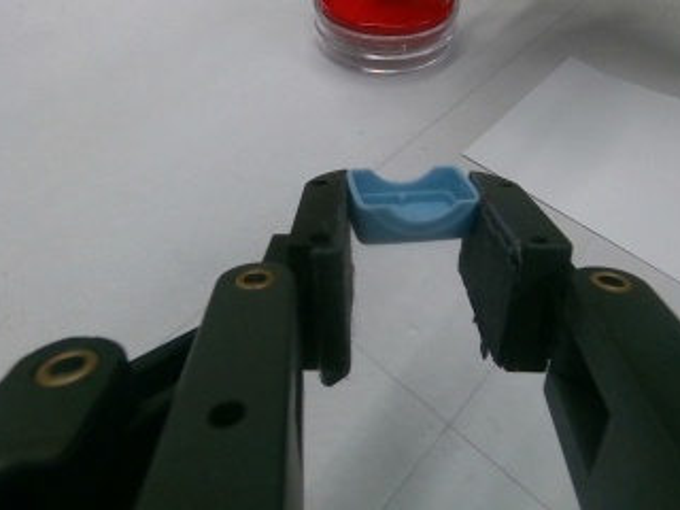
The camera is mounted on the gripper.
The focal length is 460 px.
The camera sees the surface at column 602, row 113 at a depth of 22.4 centimetres.
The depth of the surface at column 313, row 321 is 8.5 centimetres.
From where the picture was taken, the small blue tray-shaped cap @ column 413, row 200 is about 10.5 centimetres away.
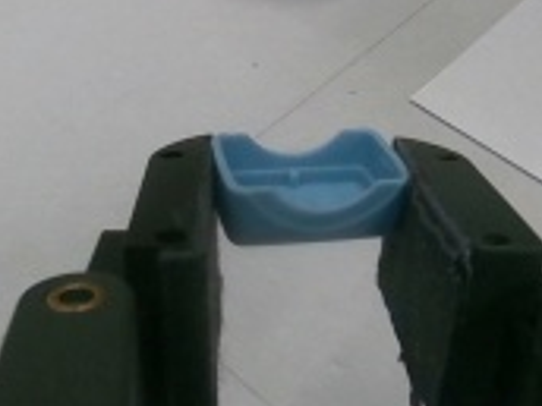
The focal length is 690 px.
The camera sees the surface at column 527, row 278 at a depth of 8.4 centimetres.
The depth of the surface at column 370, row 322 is 16.6 centimetres.
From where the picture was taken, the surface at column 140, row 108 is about 20.8 centimetres away.
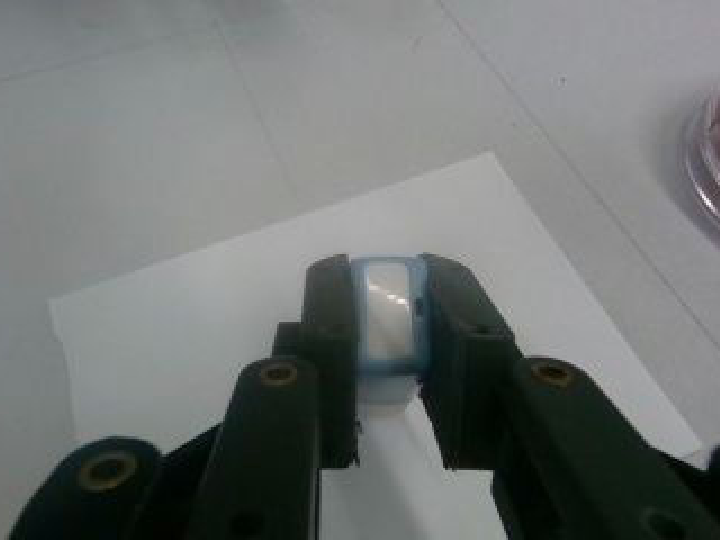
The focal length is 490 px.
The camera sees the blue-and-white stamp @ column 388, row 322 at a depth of 8.9 centimetres.
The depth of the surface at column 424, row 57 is 19.3 centimetres.
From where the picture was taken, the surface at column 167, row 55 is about 18.8 centimetres away.
